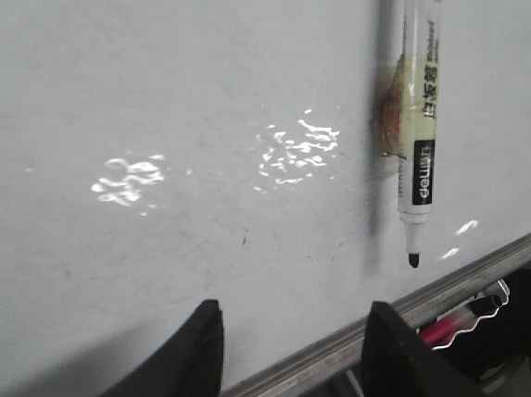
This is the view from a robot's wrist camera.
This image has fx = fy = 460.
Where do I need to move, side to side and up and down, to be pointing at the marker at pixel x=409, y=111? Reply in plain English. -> Before approaching the marker at pixel x=409, y=111, the arm must first move 51mm right and 39mm up.
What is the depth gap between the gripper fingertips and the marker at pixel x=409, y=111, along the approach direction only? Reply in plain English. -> Along where the gripper points, the separation between its tips and the marker at pixel x=409, y=111 is 105mm.
